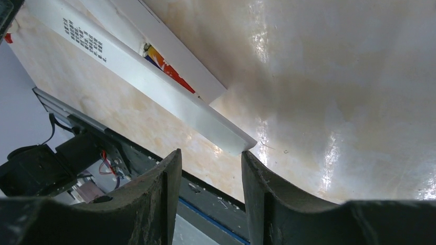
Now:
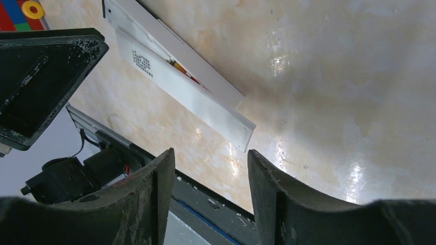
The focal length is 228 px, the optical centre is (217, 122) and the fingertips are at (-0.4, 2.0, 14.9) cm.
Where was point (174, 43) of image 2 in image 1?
[148, 21]
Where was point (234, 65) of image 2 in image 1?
[209, 44]
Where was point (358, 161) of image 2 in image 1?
[339, 146]
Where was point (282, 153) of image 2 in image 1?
[262, 138]
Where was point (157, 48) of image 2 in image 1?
[126, 26]
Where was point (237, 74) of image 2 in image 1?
[213, 54]
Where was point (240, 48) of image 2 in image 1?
[215, 24]
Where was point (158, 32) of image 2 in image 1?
[131, 7]
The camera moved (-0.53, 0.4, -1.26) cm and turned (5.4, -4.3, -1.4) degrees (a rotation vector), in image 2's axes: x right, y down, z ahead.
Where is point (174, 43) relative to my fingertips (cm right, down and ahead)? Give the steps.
Same point in image 1: (148, 21)
Lens distortion: small
With the camera's turn undone = (148, 21) rotated by (-5.4, 4.3, 1.4) degrees = (170, 46)
Disparity in x = 170 − 174 = -4 px, too small to triangulate
Depth ≈ 17.7 cm
Right of the camera = (x − centre x) × depth ÷ focal length = (174 − 217) × 17.7 ÷ 228 = -3.3 cm
Down from the camera = (y − centre y) × depth ÷ focal length = (43 − 122) × 17.7 ÷ 228 = -6.1 cm
From the fingertips = (right, down, depth) − fingertips = (-3.3, -6.1, 17.7) − (-0.4, 2.0, 14.9) = (-2.9, -8.1, 2.8) cm
Would closing now pinch that exact spot? no
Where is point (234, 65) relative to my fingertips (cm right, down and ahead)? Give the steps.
Same point in image 1: (209, 44)
Lens distortion: small
With the camera's turn undone = (209, 44) rotated by (-5.4, 4.3, 1.4) degrees = (228, 67)
Disparity in x = 228 − 234 = -6 px, too small to triangulate
Depth ≈ 16.2 cm
Right of the camera = (x − centre x) × depth ÷ focal length = (234 − 217) × 16.2 ÷ 228 = 1.2 cm
Down from the camera = (y − centre y) × depth ÷ focal length = (65 − 122) × 16.2 ÷ 228 = -4.0 cm
From the fingertips = (right, down, depth) − fingertips = (1.2, -4.0, 16.2) − (-0.4, 2.0, 14.9) = (1.6, -6.0, 1.3) cm
Would closing now pinch that exact spot? no
